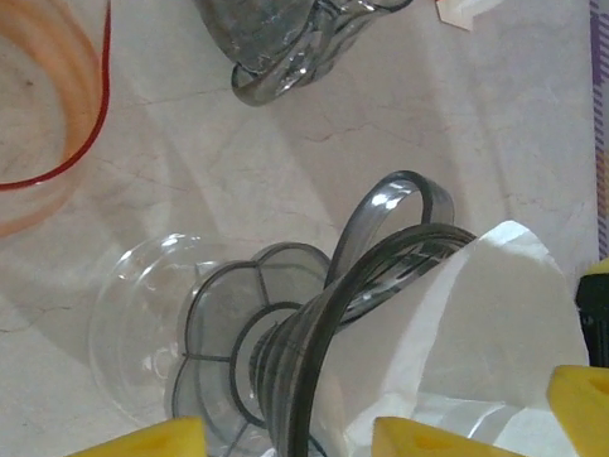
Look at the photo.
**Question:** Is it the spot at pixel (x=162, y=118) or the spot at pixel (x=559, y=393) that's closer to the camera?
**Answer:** The spot at pixel (x=559, y=393)

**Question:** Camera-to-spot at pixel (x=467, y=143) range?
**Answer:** ~0.452m

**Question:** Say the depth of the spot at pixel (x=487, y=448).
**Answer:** ~0.074m

